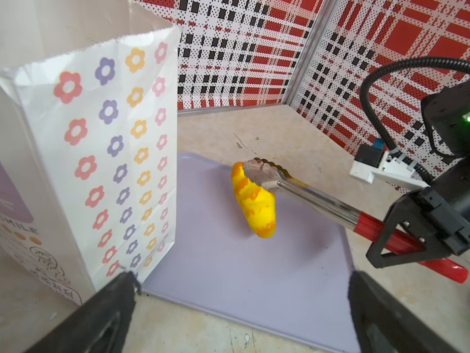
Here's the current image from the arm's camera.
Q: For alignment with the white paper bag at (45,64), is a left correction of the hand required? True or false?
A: True
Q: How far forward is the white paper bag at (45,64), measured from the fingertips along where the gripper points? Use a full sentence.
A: Projected onto the approach axis, the distance from the fingertips to the white paper bag at (45,64) comes to 3.6cm.
